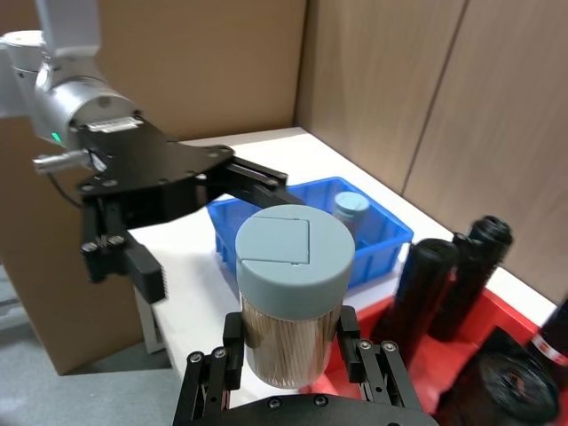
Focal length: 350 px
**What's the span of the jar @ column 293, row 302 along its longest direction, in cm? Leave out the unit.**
7.9

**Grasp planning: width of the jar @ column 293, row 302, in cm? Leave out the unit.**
4.0

